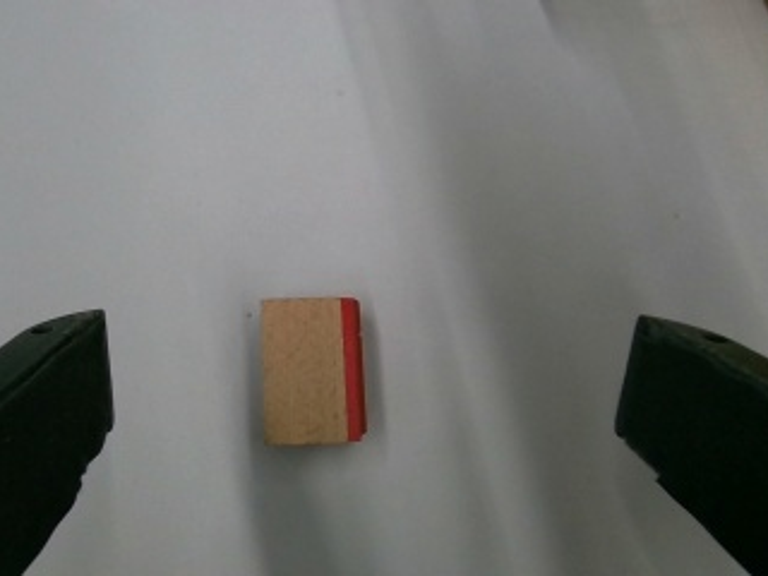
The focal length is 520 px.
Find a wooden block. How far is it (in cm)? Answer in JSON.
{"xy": [313, 378], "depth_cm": 12.8}
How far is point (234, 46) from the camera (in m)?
0.164
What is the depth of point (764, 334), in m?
0.143
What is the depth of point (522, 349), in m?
0.142
